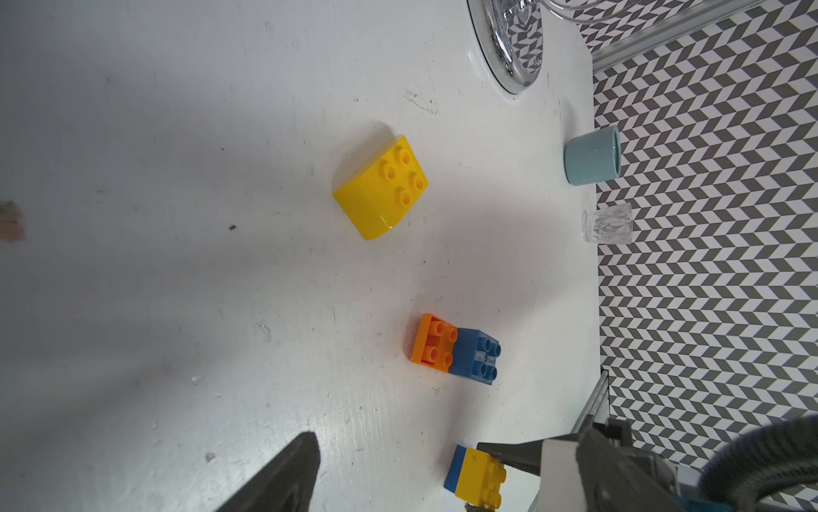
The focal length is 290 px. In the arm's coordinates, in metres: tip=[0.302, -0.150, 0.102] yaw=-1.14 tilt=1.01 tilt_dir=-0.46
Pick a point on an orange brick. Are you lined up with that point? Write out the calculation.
Orange brick: pixel (432, 338)
Going straight down, the gripper lands at: (305, 386)
Gap right in the image: about 0.082 m
Gap up in the image: about 0.016 m
Image right, in the arm's axes = (cos(yaw), sin(yaw)) = (cos(-1.14), sin(-1.14)) = (0.418, -0.909)
Image up, in the arm's axes = (-sin(yaw), cos(yaw)) = (0.909, 0.418)
Move = gap right * image right + gap up * image up = 0.082 * (0.418, -0.909) + 0.016 * (0.909, 0.418) = (0.049, -0.068) m
New position = tip + move = (0.302, -0.150) + (0.049, -0.068) = (0.351, -0.218) m
Distance to move = sqrt(0.049^2 + (-0.068)^2) = 0.084 m
Lined up (within 0.02 m)? 0.084 >= 0.02, so no
